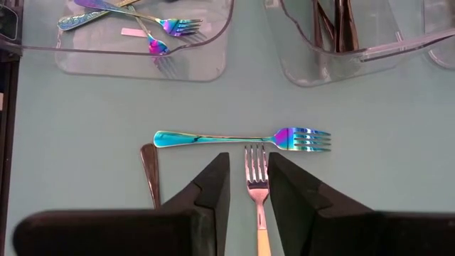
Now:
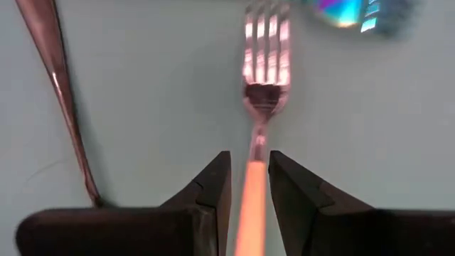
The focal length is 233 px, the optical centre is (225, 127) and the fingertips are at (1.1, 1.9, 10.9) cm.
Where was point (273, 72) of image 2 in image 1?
[262, 177]
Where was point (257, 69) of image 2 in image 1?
[252, 174]
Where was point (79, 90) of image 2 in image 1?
[162, 194]
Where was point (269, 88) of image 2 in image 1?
[261, 183]
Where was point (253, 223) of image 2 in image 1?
out of view
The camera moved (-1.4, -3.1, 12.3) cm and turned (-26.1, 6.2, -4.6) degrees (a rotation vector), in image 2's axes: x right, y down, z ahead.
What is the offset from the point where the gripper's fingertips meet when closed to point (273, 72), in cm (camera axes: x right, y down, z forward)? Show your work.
Match in image 1: (262, 177)
Lens distortion: small
With the camera's turn undone = (262, 177) rotated by (26.1, -6.2, 4.6) degrees = (236, 71)
Shift in x = 236 - 273 = -37 px
Pixels from centre = 236 - 225 = 11 px
Depth = (focal length · move right - pixels from centre · move ahead) / shift = (233 · (-1.4) - 11 · 12.3) / (-37) = (-326.2 - 135.3) / (-37) = -461.5 / (-37) = 12.5 cm
Right of the camera = (x - centre x) · depth / focal length = (273 - 225) · 12.5 / 233 = 2.6 cm
Down from the camera = (y - centre y) · depth / focal length = (72 - 127) · 12.5 / 233 = -3.0 cm
From the fingertips = (right, down, depth) - fingertips = (2.6, -3.0, 12.5) - (1.1, 1.9, 10.9) = (1.5, -4.9, 1.6) cm
Between the fingers? no
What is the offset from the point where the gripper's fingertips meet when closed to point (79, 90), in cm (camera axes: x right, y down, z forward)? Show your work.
Match in image 1: (162, 194)
Lens distortion: small
With the camera's turn undone = (162, 194) rotated by (26.1, -6.2, 4.6) degrees = (134, 80)
Shift in x = 134 - 79 = 55 px
Pixels from centre = 134 - 225 = -91 px
Depth = (focal length · move right - pixels from centre · move ahead) / shift = (233 · (-1.4) - (-91) · 12.3) / 55 = (-326.2 - (-1119.3)) / 55 = 793.1 / 55 = 14.4 cm
Right of the camera = (x - centre x) · depth / focal length = (79 - 225) · 14.4 / 233 = -9.0 cm
Down from the camera = (y - centre y) · depth / focal length = (90 - 127) · 14.4 / 233 = -2.3 cm
From the fingertips = (right, down, depth) - fingertips = (-9.0, -2.3, 14.4) - (1.1, 1.9, 10.9) = (-10.1, -4.2, 3.5) cm
Between the fingers? no
